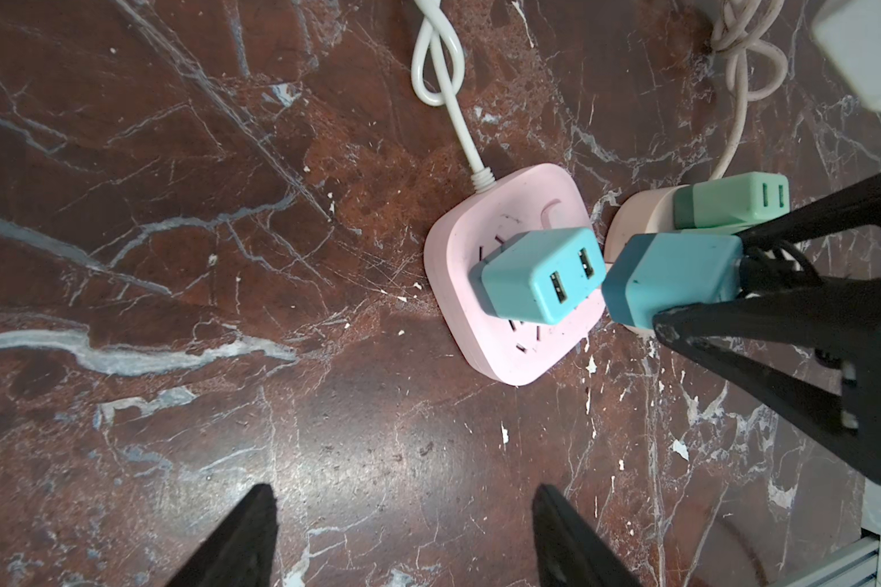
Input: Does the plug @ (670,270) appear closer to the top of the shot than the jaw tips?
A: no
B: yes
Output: B
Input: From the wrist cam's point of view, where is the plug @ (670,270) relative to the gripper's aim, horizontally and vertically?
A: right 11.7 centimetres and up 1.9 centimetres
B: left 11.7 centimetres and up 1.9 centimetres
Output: A
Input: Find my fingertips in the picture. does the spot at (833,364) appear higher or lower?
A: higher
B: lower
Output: A
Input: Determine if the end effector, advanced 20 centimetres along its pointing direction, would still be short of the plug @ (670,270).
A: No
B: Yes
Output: A
